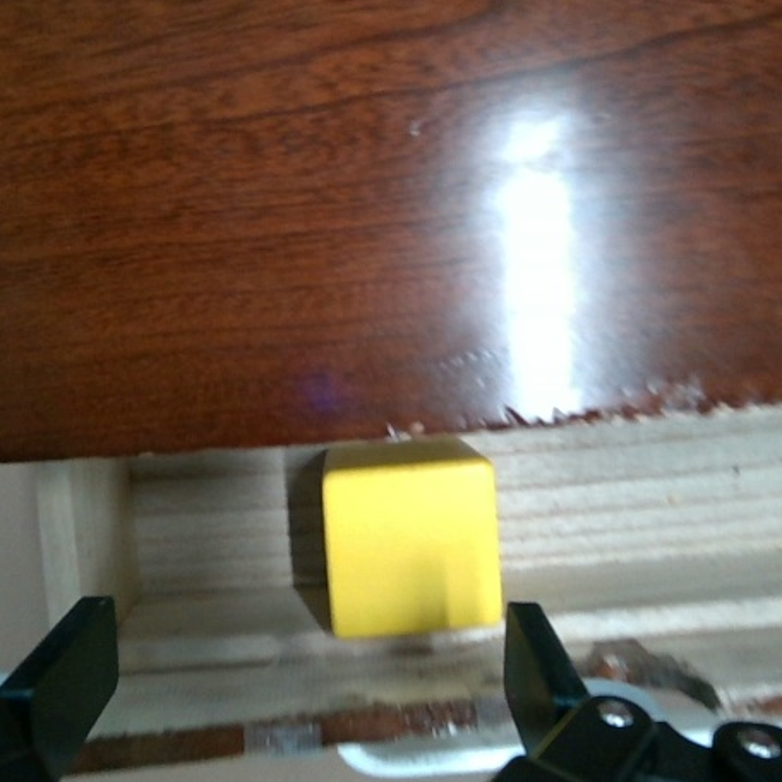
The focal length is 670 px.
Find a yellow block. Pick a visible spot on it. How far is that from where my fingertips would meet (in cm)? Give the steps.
Where the fingertips would meet: pixel (317, 618), depth ≈ 16.4 cm
Yellow block: pixel (409, 506), depth ≈ 19.2 cm
Ahead = object depth − fingertip depth = 19.2 − 16.4 = 2.8 cm
Right of the fingertips ≈ 2.5 cm
Down from the fingertips ≈ -2.2 cm
Distance = √(ahead² + right² + down²) = √(2.8² + 2.5² + (-2.2)²) = 4.4 cm
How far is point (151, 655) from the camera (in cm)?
20.0
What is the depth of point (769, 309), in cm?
15.0
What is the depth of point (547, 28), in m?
0.15
